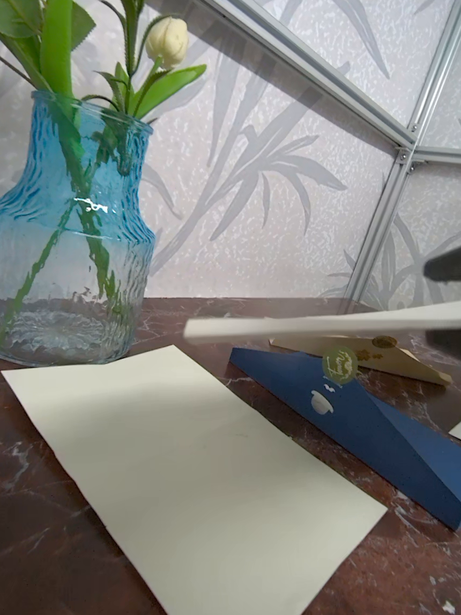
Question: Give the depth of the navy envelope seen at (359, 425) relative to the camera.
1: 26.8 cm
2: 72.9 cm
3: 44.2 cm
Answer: 1

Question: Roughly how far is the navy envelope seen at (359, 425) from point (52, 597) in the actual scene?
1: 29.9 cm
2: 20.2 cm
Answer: 2

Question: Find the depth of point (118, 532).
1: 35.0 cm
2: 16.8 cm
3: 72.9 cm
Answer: 2

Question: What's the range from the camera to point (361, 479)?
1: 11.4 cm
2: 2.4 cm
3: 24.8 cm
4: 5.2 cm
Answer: 3

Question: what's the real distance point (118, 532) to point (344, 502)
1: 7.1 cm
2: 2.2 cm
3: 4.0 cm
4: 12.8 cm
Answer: 4

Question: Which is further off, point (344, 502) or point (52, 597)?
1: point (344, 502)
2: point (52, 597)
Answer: 1

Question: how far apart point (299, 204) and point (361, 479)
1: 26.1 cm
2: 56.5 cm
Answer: 2

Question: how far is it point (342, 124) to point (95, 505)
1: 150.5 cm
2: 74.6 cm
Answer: 2

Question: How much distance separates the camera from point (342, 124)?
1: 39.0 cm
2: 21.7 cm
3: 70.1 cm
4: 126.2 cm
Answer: 3

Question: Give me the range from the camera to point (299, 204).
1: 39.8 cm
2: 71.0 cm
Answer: 2

